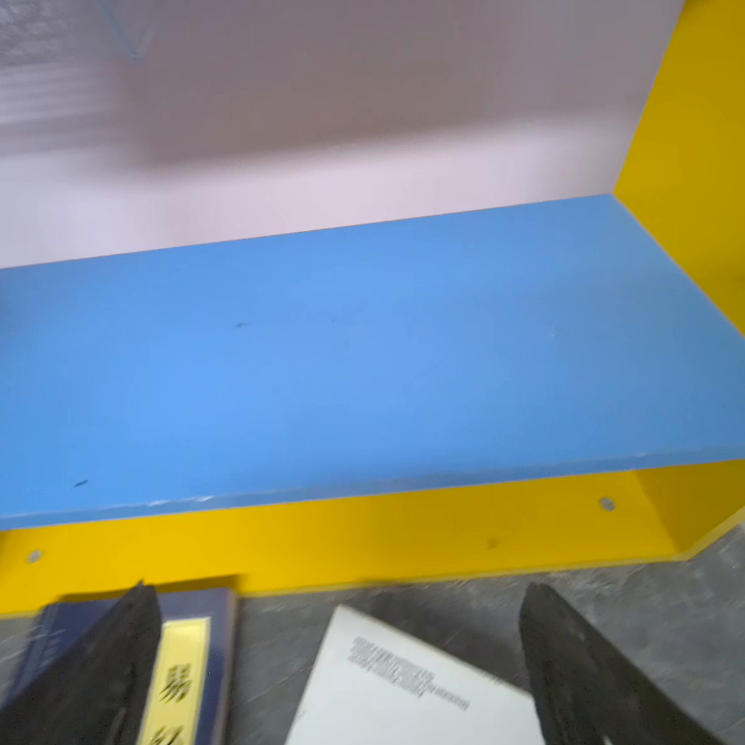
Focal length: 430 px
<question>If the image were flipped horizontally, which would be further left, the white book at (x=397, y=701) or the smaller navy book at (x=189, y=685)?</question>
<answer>The white book</answer>
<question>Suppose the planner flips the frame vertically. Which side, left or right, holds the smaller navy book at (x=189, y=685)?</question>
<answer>Left</answer>
